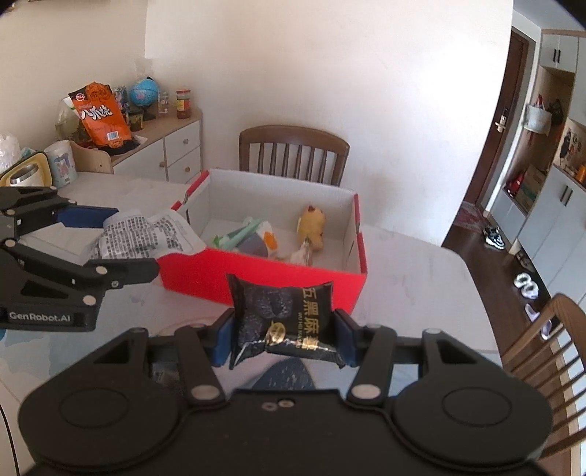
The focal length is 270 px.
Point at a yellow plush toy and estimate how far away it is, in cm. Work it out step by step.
Location: (310, 225)
Endpoints: (297, 226), (323, 228)
Apparent span = sqrt((323 - 297)**2 + (228 - 226)**2) = 26 px
Real span ~ 4.5 cm
Depth = focal length * real span / apparent span = 270 * 4.5 / 26 = 46.7 cm
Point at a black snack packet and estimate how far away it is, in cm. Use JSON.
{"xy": [285, 321], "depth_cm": 12.3}
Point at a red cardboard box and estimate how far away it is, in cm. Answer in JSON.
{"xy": [216, 205], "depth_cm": 51.8}
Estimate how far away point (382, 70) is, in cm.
84.8
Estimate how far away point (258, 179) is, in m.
0.472
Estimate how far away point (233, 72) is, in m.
0.972
